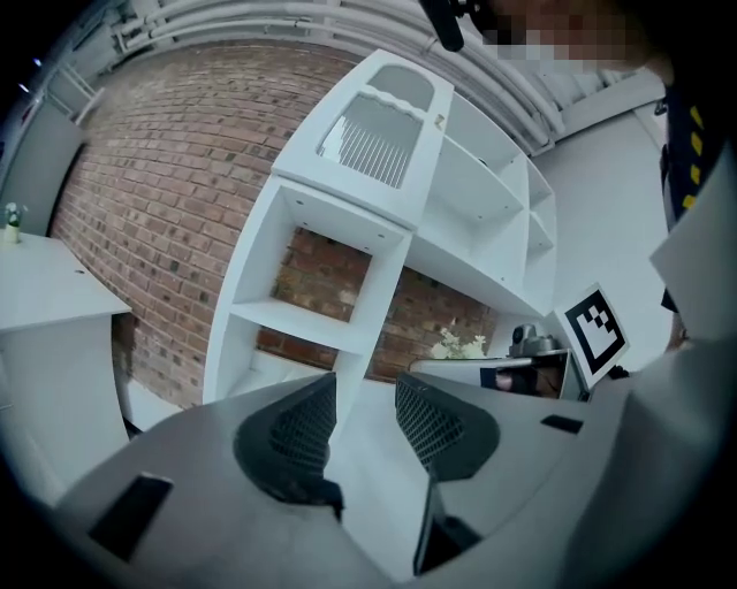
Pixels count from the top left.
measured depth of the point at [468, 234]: 0.66 m
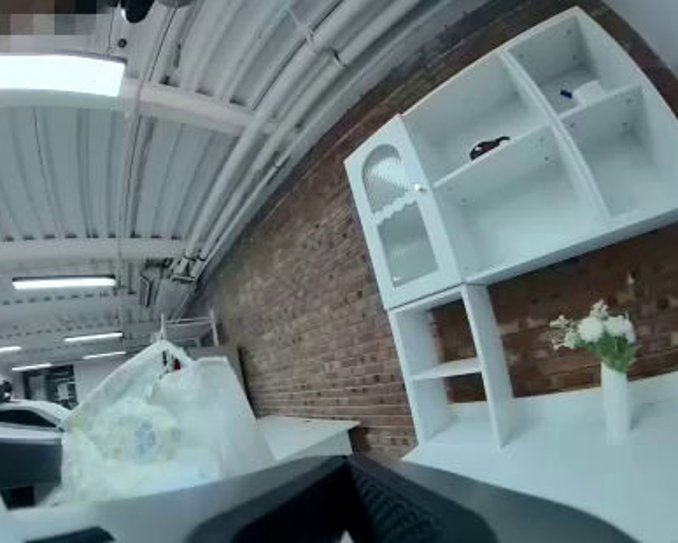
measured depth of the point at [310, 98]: 1.38 m
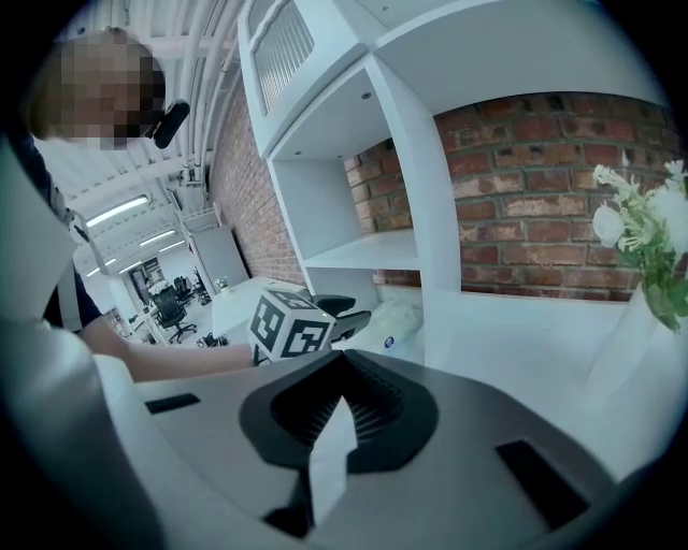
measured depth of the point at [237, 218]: 1.65 m
